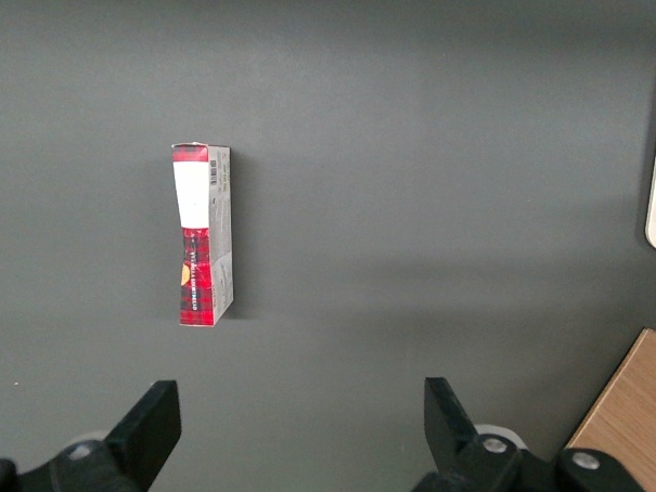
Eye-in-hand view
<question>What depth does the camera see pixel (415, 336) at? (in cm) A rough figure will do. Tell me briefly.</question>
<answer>From the viewpoint of this photo, pixel (415, 336) is 58 cm away.</answer>
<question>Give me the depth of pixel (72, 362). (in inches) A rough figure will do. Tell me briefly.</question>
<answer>Looking through the camera, pixel (72, 362) is about 23 in away.</answer>
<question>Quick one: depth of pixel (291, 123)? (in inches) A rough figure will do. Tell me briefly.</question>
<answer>Pixel (291, 123) appears at a camera distance of 20 in.</answer>
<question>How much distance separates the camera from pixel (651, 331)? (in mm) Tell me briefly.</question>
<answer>Pixel (651, 331) appears at a camera distance of 570 mm.</answer>
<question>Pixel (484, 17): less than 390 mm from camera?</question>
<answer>no</answer>
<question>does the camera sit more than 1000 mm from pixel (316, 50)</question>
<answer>no</answer>
